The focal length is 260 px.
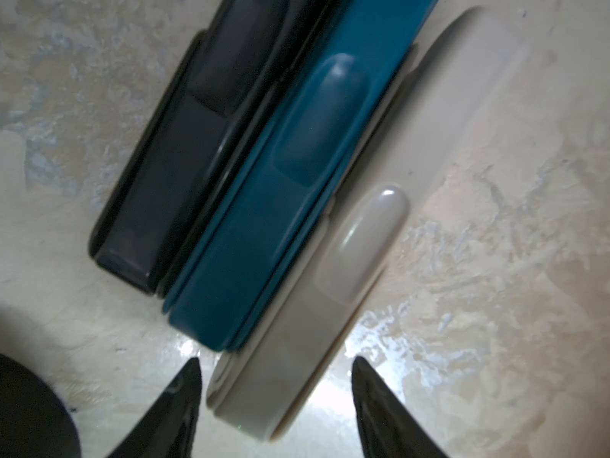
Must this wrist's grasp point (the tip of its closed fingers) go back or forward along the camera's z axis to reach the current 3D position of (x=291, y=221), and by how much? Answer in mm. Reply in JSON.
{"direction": "back", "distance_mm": 20}

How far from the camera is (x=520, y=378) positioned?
0.432ft

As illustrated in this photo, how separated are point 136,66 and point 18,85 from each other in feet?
0.147

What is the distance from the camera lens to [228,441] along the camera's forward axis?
0.381 ft

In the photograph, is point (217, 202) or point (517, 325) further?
point (517, 325)

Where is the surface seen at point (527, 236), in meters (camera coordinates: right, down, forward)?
(0.097, 0.003, 0.122)

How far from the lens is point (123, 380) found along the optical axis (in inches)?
4.16

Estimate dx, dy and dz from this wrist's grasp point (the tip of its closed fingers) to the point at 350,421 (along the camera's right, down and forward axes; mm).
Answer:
(29, 35, 27)

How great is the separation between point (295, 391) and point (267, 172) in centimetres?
6.6

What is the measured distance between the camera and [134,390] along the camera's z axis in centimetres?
10.7

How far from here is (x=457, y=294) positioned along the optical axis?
0.121 meters

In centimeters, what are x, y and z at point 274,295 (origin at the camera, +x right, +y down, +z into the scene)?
(-1.0, 1.9, 8.0)

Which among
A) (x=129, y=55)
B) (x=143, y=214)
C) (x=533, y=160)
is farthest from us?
(x=533, y=160)

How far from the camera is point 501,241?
0.121m

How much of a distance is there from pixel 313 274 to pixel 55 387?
124 millimetres

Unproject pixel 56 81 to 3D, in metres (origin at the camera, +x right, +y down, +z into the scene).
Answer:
(-0.094, -0.052, 0.087)

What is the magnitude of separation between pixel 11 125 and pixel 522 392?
0.805ft

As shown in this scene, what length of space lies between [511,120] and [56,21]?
182 millimetres

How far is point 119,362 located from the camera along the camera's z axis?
104 mm

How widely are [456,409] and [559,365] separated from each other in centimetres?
5.2

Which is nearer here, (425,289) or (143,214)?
(143,214)

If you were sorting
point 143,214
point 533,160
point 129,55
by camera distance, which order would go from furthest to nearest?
1. point 533,160
2. point 129,55
3. point 143,214

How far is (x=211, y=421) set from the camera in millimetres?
114

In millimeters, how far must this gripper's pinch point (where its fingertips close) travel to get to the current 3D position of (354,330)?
37

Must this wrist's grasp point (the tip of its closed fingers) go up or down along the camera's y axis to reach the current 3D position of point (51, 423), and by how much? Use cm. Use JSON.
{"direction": "down", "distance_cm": 2.6}

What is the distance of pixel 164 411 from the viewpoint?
6.7 cm

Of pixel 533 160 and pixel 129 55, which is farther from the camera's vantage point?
pixel 533 160
